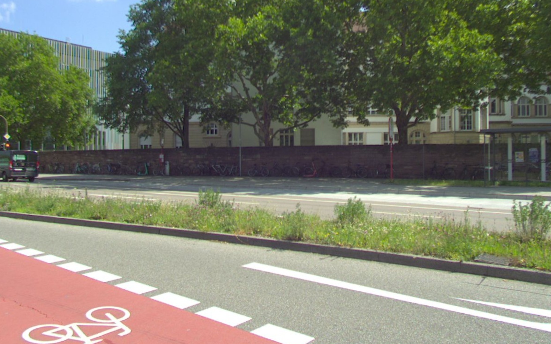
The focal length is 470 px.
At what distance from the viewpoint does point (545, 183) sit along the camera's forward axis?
2284 cm

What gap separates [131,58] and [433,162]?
2296 cm

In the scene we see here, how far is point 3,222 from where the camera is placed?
9980 millimetres

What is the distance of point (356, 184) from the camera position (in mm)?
25768

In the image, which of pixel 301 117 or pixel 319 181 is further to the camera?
pixel 301 117

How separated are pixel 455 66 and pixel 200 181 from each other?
16.8 meters

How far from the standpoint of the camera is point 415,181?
88.5 feet

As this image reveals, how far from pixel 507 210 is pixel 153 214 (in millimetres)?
11123

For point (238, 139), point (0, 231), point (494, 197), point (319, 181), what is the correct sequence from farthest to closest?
1. point (238, 139)
2. point (319, 181)
3. point (494, 197)
4. point (0, 231)

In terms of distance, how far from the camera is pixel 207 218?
8.10 metres

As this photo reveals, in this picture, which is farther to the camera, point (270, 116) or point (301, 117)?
point (301, 117)

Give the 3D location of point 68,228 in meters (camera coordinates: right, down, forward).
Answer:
(-4.07, 1.09, 9.05)

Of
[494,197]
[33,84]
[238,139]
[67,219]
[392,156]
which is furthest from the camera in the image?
[33,84]

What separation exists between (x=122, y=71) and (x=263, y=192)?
16.8 meters

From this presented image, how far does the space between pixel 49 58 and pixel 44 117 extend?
26.6 feet

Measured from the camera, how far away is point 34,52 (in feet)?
169

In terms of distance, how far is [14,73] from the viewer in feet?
163

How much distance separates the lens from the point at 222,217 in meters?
9.06

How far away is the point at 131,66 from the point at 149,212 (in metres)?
27.3

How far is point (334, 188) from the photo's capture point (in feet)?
76.7

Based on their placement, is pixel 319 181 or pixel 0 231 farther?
pixel 319 181

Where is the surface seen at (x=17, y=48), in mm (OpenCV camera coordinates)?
(-29133, -13583, 50679)

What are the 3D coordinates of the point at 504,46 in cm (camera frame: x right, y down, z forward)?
(1279, -683, 2633)
